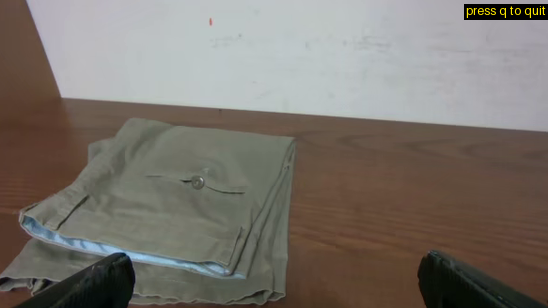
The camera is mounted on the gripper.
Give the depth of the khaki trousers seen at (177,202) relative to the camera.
Looks like 0.333 meters.
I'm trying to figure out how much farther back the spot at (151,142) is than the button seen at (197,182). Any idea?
0.077 meters.
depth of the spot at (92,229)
0.296 meters, roughly.
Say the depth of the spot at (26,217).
Roughly 0.291 meters from the viewpoint.
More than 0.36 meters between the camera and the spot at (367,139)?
Yes
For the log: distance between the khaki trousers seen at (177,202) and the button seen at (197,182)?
0.041 meters or so.
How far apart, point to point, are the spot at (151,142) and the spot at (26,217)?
Roughly 0.182 meters in a straight line.
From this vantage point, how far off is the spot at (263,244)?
The camera is 0.304 meters from the spot at (263,244).
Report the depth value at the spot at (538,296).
That's 0.271 meters.
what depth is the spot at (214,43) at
Somewhere near 0.555 meters.
